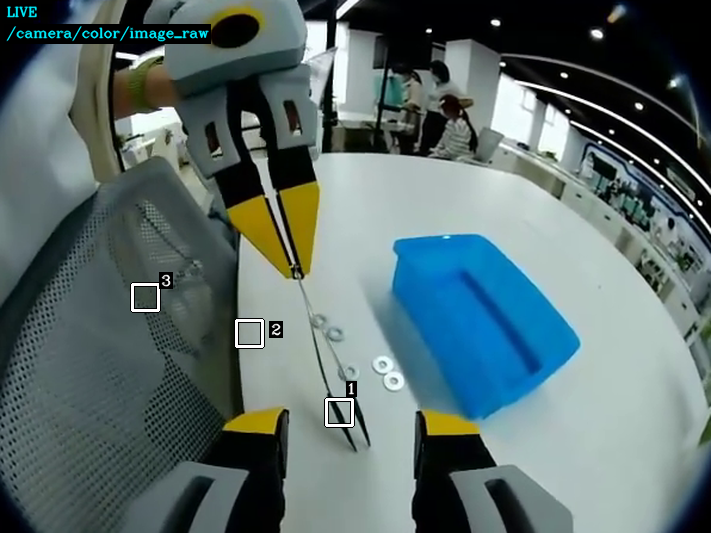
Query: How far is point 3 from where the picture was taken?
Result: Around 0.157m.
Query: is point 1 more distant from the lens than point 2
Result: no
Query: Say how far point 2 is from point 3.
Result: They're about 0.101m apart.
